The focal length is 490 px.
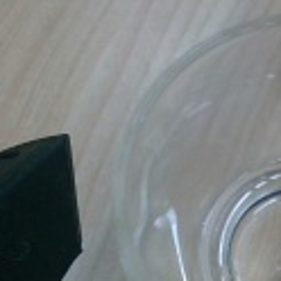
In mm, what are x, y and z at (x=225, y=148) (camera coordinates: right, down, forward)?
(30, 3, 171)

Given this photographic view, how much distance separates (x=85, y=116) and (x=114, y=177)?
0.031m

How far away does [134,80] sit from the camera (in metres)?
0.204

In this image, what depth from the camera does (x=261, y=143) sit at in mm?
170

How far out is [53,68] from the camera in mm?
215

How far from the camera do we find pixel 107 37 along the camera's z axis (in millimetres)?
215

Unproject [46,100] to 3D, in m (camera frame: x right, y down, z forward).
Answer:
(-0.035, -0.016, 0.210)

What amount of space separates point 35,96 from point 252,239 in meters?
0.104

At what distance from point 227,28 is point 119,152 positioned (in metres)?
0.068

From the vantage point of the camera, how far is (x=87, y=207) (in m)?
0.187

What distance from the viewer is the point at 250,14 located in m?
0.202

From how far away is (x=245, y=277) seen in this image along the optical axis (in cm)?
16.2

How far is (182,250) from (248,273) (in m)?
0.024

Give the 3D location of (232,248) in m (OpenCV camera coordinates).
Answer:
(0.031, 0.037, 0.167)

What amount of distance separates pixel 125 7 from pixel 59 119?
0.056m

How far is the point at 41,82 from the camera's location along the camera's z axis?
214 millimetres

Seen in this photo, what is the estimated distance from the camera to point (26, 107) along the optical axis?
0.211m
